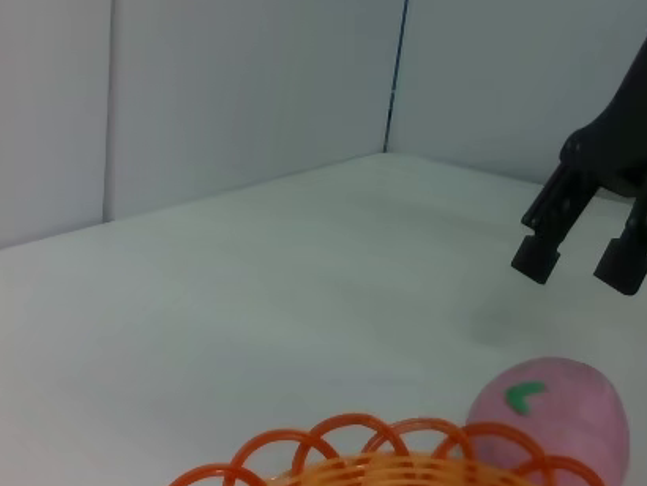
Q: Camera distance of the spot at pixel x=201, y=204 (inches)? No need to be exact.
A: Its depth is about 27 in.
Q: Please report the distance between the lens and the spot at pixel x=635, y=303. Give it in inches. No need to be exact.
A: The camera is 24 in from the spot at pixel x=635, y=303.
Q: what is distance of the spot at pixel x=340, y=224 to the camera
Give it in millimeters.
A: 685 mm.
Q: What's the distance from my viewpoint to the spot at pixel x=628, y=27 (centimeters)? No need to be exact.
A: The depth is 80 cm.
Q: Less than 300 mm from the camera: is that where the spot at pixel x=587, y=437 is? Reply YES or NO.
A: NO.
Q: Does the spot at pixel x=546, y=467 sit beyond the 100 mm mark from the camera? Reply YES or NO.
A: YES.
